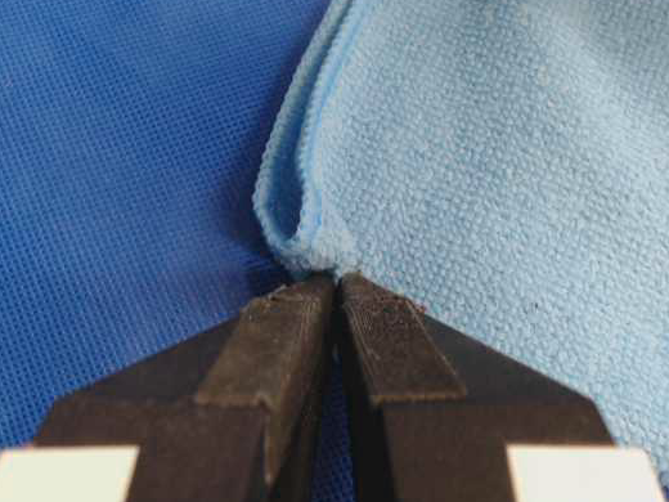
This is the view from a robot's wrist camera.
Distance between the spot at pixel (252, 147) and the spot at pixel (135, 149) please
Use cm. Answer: approx. 2.4 cm
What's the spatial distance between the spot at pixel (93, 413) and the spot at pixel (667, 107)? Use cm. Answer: approx. 13.5 cm
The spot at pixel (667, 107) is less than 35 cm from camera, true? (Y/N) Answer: Y
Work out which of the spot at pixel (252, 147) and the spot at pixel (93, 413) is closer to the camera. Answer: the spot at pixel (93, 413)
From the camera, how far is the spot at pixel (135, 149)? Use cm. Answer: approx. 16.8 cm
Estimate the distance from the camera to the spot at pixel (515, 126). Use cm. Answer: approx. 16.5 cm
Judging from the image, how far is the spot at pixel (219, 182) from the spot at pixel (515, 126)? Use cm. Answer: approx. 6.0 cm
